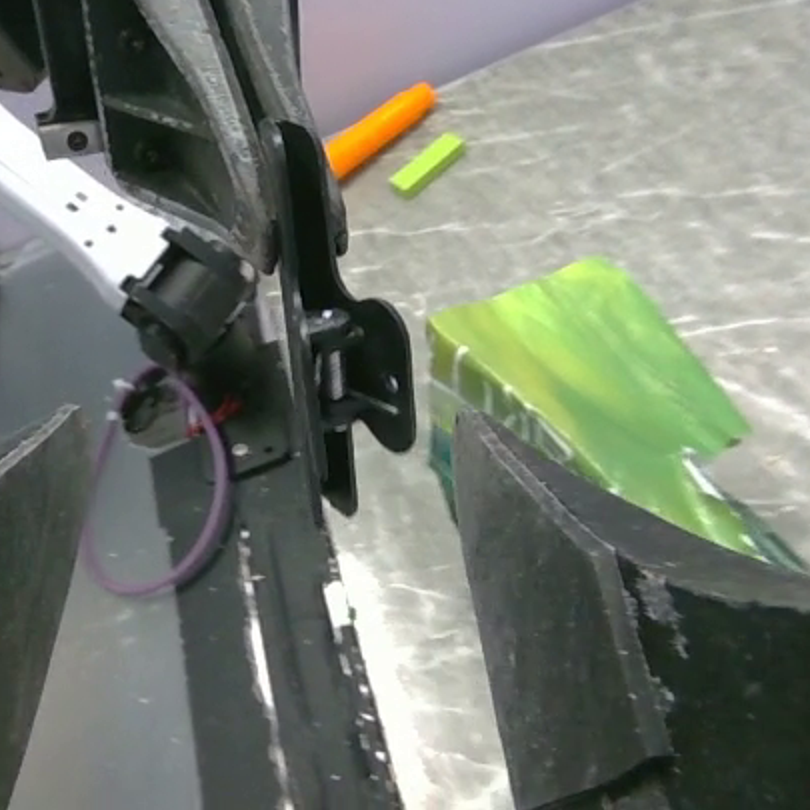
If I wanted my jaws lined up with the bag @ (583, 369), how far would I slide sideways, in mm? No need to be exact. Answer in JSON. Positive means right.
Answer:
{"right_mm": 135}
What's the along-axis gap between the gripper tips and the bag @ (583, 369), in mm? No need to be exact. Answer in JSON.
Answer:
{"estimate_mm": 135}
